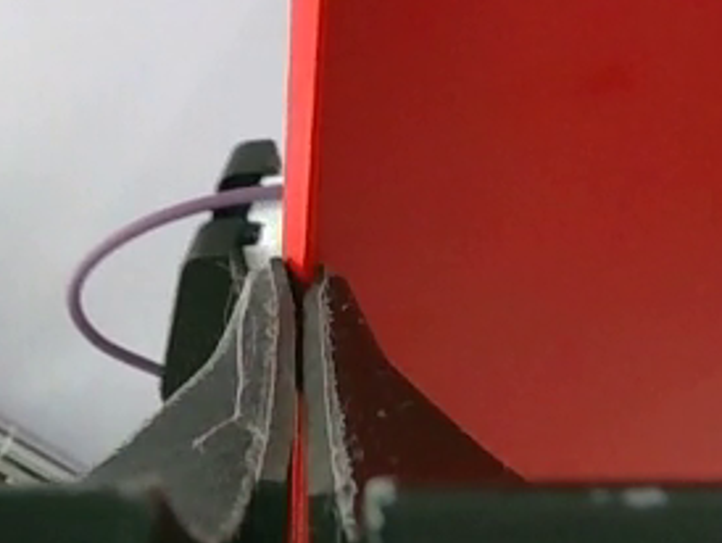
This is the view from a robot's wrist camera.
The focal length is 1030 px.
The scene depth at the spot at column 35, row 433 is 39.3 inches.
The scene depth at the spot at column 451, row 64 is 5.6 inches.
A string stretched from the spot at column 35, row 433 to the spot at column 117, row 235 would measure 9.7 inches.
The distance of the spot at column 56, row 228 from the spot at column 338, row 206 is about 31.6 inches.
The depth of the spot at column 56, row 228 is 35.5 inches.
